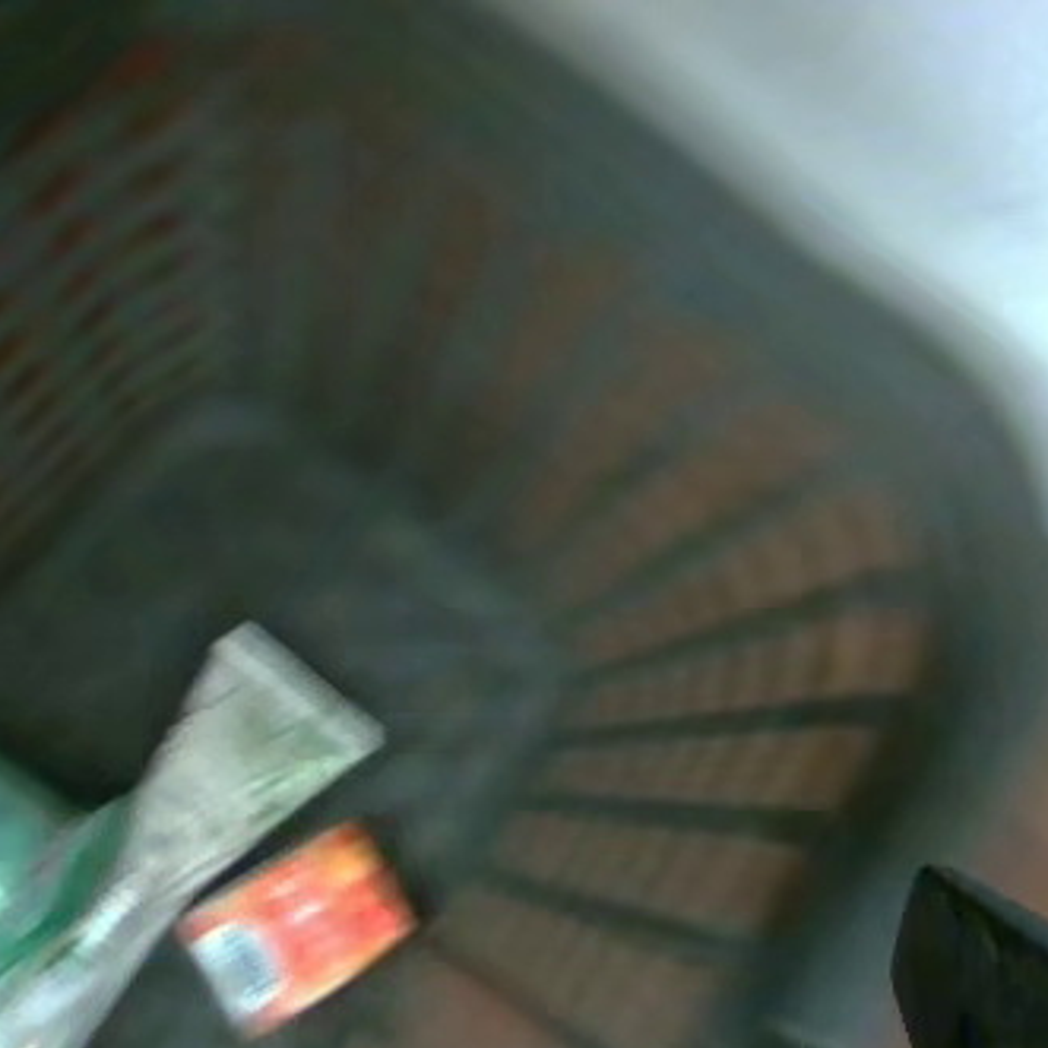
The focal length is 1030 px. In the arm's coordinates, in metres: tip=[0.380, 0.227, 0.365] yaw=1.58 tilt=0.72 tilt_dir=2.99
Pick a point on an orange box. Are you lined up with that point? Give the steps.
Orange box: pixel (286, 935)
Going straight down, the gripper lands at: (279, 862)
Gap right in the picture ≈ 0.004 m
Gap up in the picture ≈ -0.028 m
Picture right, in the arm's axes = (cos(yaw), sin(yaw)) = (cos(1.58), sin(1.58)) = (-0.009, 1.000)
Picture up, in the arm's axes = (-sin(yaw), cos(yaw)) = (-1.000, -0.009)
Move = gap right · picture right + gap up · picture up = 0.004 · (-0.009, 1.000) + (-0.028) · (-1.000, -0.009) = (0.028, 0.004) m
New position = tip + move = (0.380, 0.227) + (0.028, 0.004) = (0.408, 0.231) m
Distance to move = √(0.028² + 0.004²) = 0.028 m
Lined up (within 0.02 m)? 0.028 ≥ 0.02, so no
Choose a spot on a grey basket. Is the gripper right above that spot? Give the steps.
Grey basket: pixel (147, 321)
Going straight down, the gripper lands at: (279, 862)
Gap right in the picture ≈ -0.059 m
Gap up in the picture ≈ 0.197 m
Picture right, in the arm's axes = (cos(yaw), sin(yaw)) = (cos(1.58), sin(1.58)) = (-0.009, 1.000)
Picture up, in the arm's axes = (-sin(yaw), cos(yaw)) = (-1.000, -0.009)
Move = gap right · picture right + gap up · picture up = -0.059 · (-0.009, 1.000) + 0.197 · (-1.000, -0.009) = (-0.196, -0.061) m
New position = tip + move = (0.380, 0.227) + (-0.196, -0.061) = (0.184, 0.166) m
Distance to move = √((-0.196)² + (-0.061)²) = 0.205 m
Lined up (within 0.02 m)? 0.205 ≥ 0.02, so no
